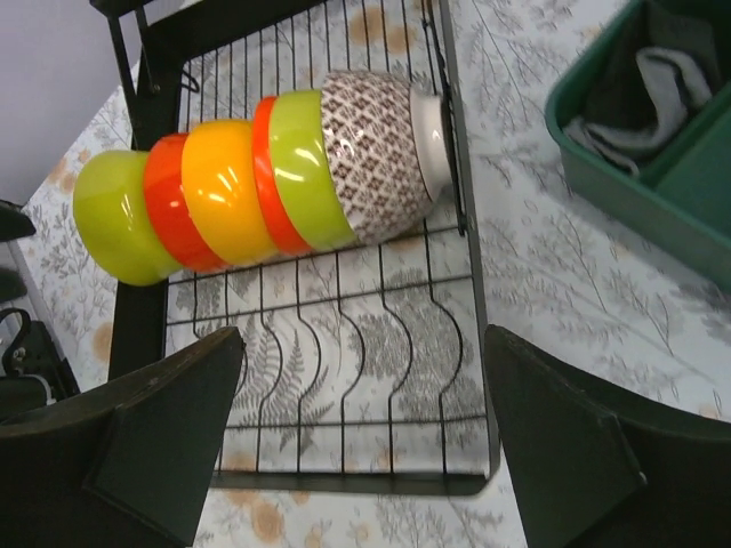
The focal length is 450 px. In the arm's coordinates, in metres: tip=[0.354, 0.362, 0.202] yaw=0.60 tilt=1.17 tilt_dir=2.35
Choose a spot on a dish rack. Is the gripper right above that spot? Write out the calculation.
Dish rack: at (363, 396)
Spot straight below the gripper: (469, 369)
Error right in the image ≈ -0.080 m
Error up in the image ≈ -0.018 m
Image right, in the arm's axes = (cos(yaw), sin(yaw)) = (cos(0.60), sin(0.60)) = (0.825, 0.565)
Image up, in the arm's axes = (-sin(yaw), cos(yaw)) = (-0.565, 0.825)
Move = error right * image right + error up * image up = -0.080 * (0.825, 0.565) + (-0.018) * (-0.565, 0.825) = (-0.056, -0.060) m
Target = tip + move = (0.354, 0.362) + (-0.056, -0.060) = (0.298, 0.302) m
Distance to move = sqrt((-0.056)^2 + (-0.060)^2) = 0.082 m
Lined up (within 0.02 m)? 0.082 >= 0.02, so no
